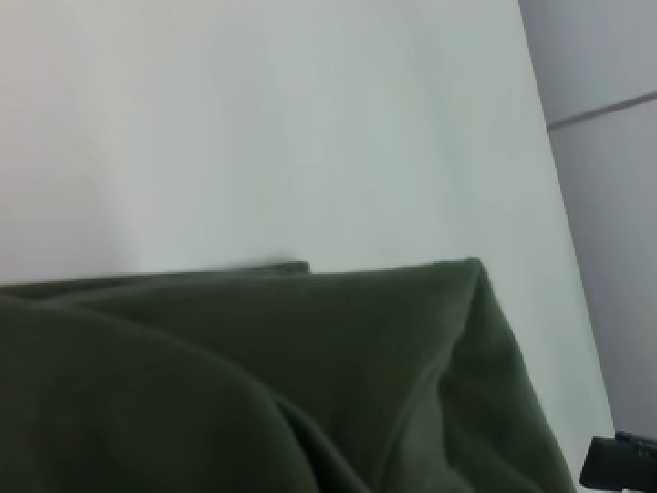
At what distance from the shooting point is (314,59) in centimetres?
51.2

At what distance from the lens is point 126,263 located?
0.370 metres

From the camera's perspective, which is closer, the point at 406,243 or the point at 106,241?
the point at 106,241

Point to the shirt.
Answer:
[157, 486]

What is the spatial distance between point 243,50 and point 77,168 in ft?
0.408

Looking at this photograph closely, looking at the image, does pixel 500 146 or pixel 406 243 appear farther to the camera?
pixel 500 146

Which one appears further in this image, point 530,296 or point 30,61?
point 530,296

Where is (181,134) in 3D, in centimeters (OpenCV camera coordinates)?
(-5.4, -4.1, 41.4)

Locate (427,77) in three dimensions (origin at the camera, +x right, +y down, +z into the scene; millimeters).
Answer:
(55, -93, 616)

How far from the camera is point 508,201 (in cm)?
67.7

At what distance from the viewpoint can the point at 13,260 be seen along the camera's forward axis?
0.331 meters

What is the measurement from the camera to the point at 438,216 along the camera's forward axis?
0.589m

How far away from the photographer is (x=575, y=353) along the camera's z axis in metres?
0.721

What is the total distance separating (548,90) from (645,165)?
8.7cm

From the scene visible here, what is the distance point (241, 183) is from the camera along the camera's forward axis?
44.1 centimetres

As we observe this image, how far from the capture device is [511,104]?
0.720m

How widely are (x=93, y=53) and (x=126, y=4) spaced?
0.031 meters

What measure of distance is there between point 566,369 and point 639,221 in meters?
0.134
